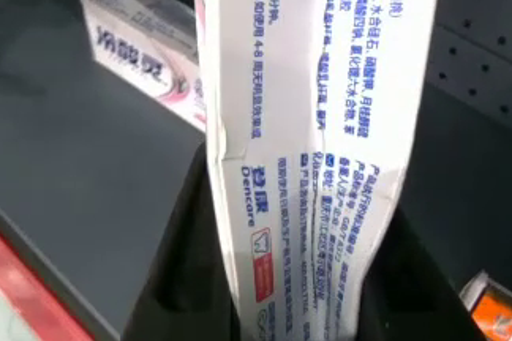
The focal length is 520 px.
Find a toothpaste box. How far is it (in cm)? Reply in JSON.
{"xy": [139, 22], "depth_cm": 36.1}
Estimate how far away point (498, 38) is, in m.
0.336
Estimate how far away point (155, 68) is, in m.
0.371
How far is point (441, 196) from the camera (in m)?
0.348
